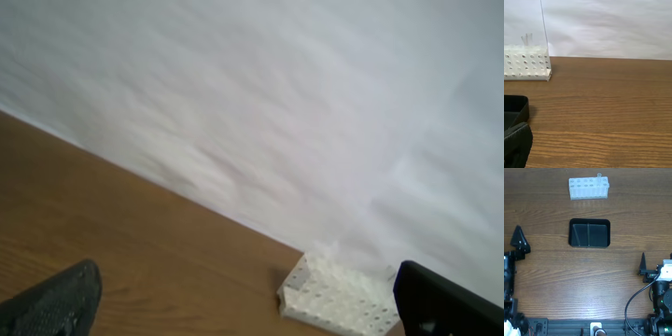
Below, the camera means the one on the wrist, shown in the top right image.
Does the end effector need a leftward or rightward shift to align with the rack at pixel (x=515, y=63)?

left

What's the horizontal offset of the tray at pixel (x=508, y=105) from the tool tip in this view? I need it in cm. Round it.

22 centimeters to the left

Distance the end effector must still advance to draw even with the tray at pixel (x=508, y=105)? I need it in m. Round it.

approximately 0.20 meters

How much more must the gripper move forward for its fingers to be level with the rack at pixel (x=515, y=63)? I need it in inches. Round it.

approximately 13 inches

